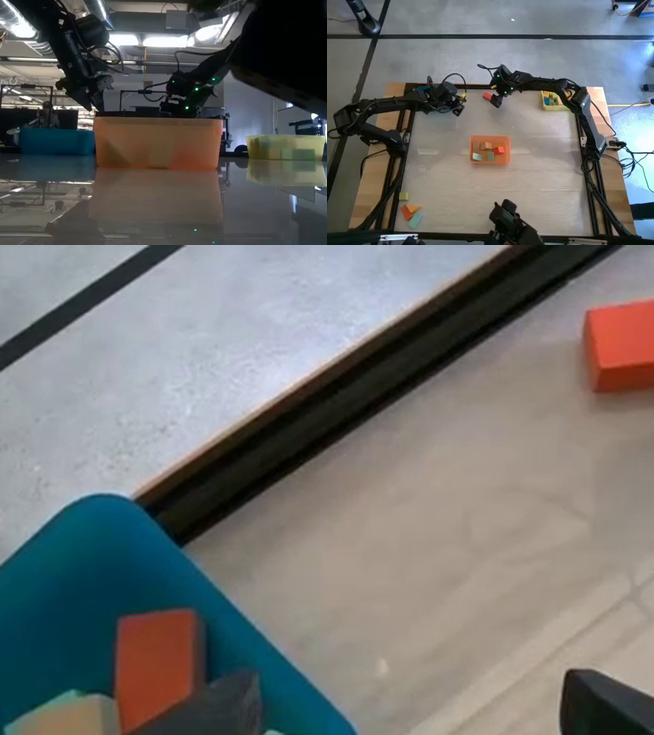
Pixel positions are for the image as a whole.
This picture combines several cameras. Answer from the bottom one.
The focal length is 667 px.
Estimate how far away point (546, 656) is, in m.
0.227
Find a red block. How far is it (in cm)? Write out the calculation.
Location: (156, 664)
Edge pixels: (112, 675), (205, 663)
Size in the image = sqrt((205 - 112)^2 + (675 - 663)^2) = 94 px
Real size ≈ 3.2 cm
Distance from the camera = focal length * real size / size in the image = 667 * 3.2 / 94 = 22.7 cm
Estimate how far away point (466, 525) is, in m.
0.249
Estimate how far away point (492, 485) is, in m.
0.252
